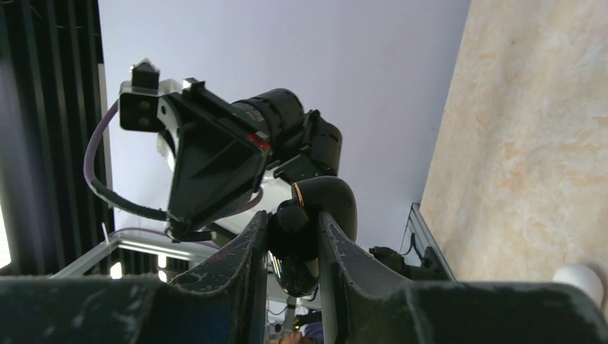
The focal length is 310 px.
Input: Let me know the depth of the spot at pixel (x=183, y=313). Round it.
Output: 4 cm.
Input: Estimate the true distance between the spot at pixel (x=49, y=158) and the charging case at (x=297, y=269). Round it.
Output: 247 cm.
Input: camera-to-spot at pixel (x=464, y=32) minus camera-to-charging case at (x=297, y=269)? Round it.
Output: 54 cm.
